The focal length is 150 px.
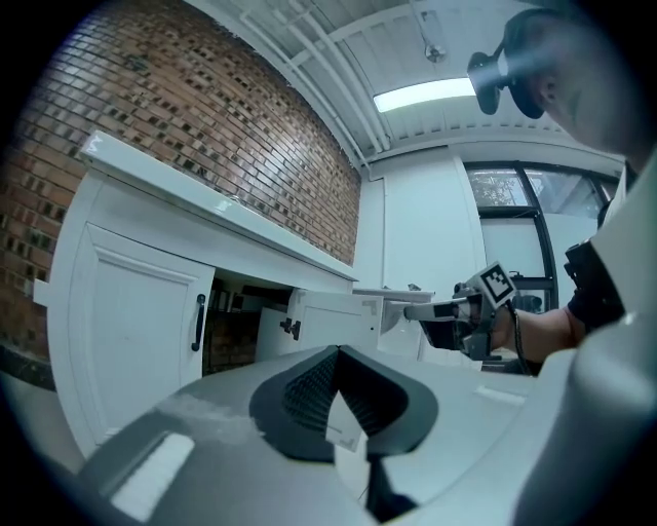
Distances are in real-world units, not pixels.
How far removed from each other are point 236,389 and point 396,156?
8.274ft

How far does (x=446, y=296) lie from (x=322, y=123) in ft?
6.856

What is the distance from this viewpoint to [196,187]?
226mm

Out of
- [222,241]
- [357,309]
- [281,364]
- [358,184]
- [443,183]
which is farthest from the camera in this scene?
[358,184]

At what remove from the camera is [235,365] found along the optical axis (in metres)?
0.679

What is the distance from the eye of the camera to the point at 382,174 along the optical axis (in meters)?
1.842

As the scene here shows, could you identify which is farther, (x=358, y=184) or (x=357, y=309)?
(x=358, y=184)

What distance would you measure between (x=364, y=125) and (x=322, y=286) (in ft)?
6.517

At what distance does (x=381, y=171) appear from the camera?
6.111 feet

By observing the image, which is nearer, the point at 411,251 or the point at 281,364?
the point at 281,364

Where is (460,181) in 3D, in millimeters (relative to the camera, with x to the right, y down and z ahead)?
(1419, -906, 1275)

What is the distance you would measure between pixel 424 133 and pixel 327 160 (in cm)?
148.7

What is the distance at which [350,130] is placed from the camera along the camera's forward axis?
1.678 m

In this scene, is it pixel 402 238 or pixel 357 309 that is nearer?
pixel 357 309

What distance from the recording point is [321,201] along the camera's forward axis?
1.305 meters

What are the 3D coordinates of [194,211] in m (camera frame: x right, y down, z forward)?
(-0.275, -0.108, 0.246)

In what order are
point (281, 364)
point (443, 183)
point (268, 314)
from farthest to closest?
1. point (443, 183)
2. point (268, 314)
3. point (281, 364)

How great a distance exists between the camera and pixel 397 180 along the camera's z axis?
1.701 m

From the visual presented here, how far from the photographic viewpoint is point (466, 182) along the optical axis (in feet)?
4.046

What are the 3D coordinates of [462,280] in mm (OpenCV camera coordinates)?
(1140, 145, 1097)

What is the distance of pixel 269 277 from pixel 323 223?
1.001m

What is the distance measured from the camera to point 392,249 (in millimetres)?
1525

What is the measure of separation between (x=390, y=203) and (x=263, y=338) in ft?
5.847
